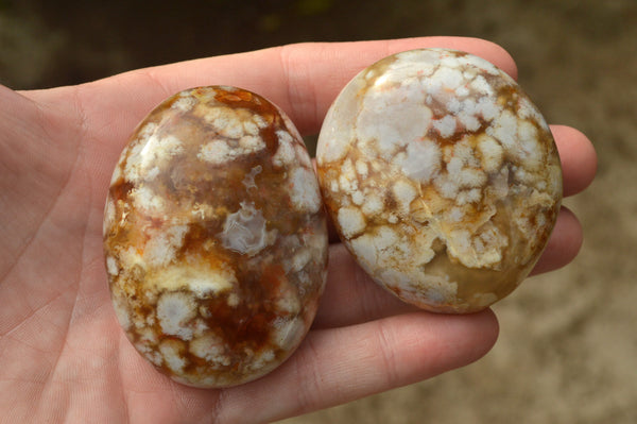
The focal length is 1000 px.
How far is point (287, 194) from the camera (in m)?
0.231
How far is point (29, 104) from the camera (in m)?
0.253
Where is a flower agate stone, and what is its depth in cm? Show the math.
Pixel: (214, 238)
Edge pixels: (214, 87), (217, 385)
Apparent span = √((217 − 214)² + (385 − 87)²) = 298 px
Physical span ≈ 6.8 cm
Depth = focal length × physical span / apparent span = 1000 × 6.8 / 298 = 22.8 cm
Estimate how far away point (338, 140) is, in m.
0.238
